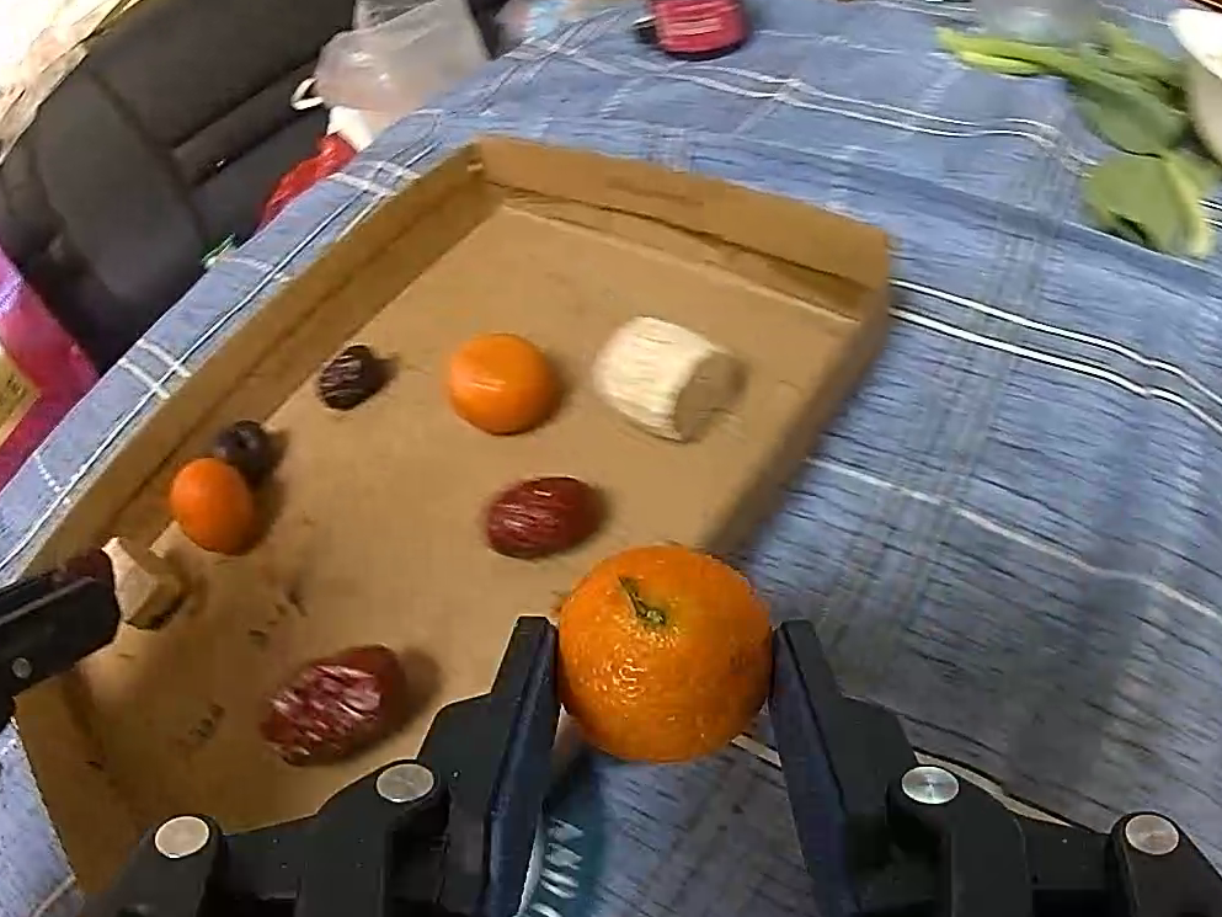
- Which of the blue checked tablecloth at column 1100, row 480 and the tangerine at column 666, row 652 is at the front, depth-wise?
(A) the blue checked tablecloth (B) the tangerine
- (B) the tangerine
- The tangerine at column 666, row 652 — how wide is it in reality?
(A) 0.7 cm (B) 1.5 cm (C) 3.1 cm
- (C) 3.1 cm
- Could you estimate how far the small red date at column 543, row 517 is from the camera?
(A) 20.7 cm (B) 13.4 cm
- (A) 20.7 cm
